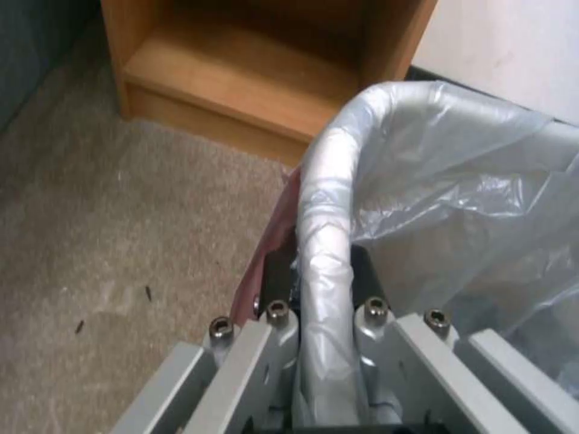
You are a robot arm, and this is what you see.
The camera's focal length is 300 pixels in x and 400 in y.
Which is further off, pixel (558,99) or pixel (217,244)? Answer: Pixel (558,99).
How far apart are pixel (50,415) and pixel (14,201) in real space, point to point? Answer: 21.5cm.
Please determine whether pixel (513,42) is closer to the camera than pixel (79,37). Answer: No.
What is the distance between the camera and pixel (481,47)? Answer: 67.3cm.
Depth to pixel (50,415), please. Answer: 28.2cm.
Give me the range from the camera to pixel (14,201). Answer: 36.8cm.
